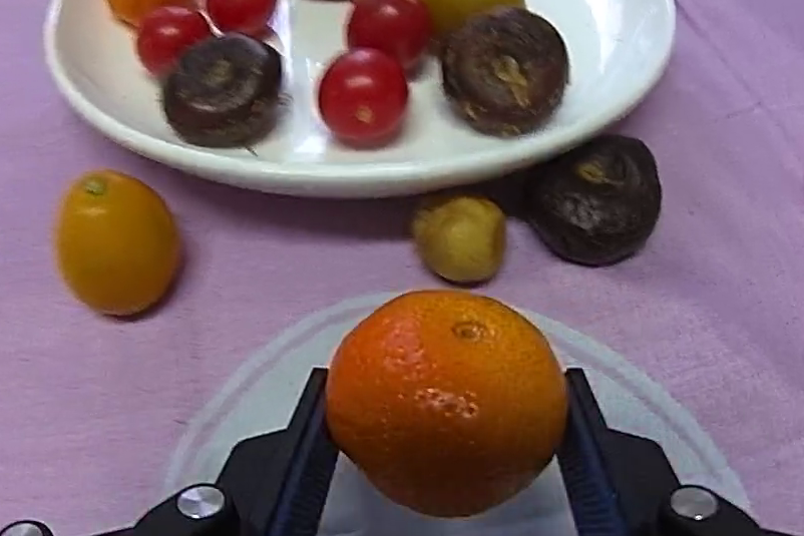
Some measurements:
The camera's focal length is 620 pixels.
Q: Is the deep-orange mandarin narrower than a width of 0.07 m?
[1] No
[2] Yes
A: 2
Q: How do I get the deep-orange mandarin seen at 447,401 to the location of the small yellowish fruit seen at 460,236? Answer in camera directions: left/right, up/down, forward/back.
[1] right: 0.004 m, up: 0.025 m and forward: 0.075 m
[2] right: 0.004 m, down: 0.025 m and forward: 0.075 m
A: 1
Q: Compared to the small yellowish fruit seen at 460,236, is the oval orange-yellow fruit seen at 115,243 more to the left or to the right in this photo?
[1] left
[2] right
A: 1
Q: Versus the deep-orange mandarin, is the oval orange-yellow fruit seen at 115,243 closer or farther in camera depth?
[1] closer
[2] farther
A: 2
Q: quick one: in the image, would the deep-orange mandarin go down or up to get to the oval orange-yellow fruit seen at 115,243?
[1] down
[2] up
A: 2
